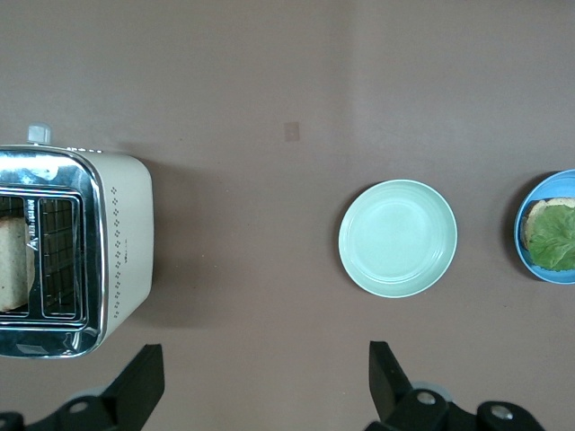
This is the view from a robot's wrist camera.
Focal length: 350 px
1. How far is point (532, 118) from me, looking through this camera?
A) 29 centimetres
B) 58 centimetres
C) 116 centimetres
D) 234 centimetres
B
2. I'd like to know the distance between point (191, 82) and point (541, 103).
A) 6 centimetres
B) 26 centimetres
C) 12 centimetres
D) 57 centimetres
D
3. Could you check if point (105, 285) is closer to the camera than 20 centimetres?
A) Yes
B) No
B
